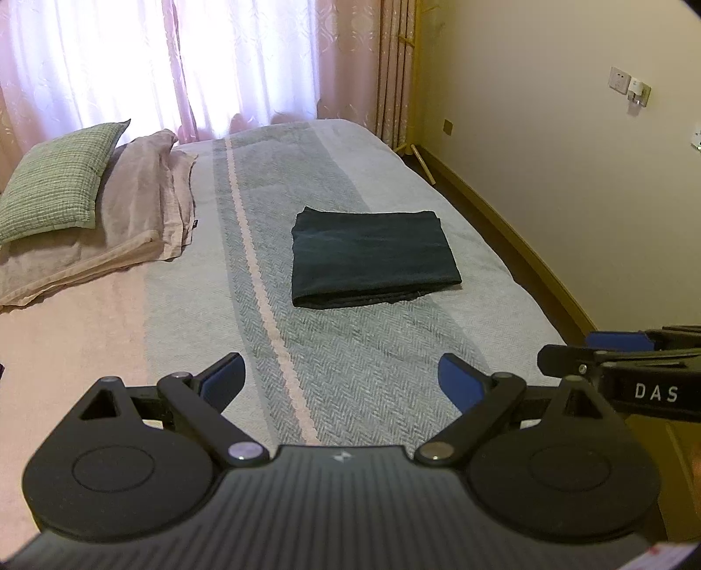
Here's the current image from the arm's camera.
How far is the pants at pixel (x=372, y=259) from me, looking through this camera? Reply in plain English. It's 65.4 centimetres away.
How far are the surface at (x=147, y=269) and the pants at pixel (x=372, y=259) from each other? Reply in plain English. Best guess: 56.1 centimetres.
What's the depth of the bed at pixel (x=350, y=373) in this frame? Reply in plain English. The camera is 53.5 centimetres from the bed at pixel (x=350, y=373).
